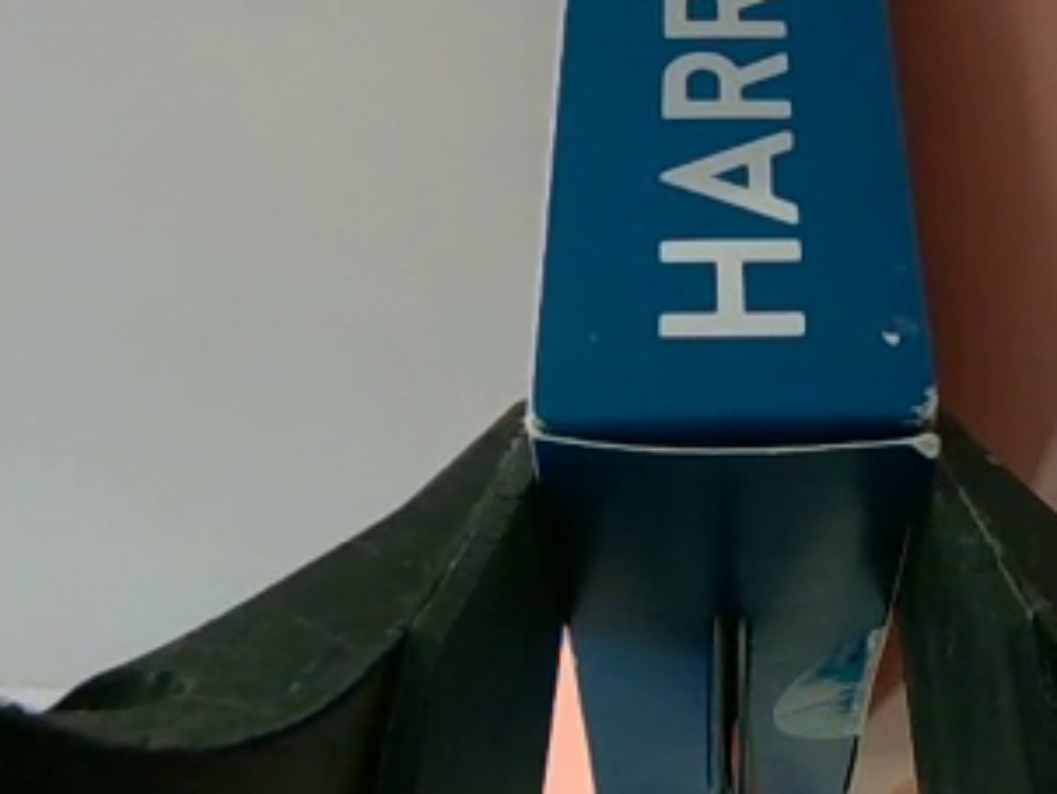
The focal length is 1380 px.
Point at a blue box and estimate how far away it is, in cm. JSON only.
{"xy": [733, 351], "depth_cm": 11.9}
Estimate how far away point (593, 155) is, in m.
0.13
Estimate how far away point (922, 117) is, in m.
0.21
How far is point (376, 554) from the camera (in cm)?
9.9
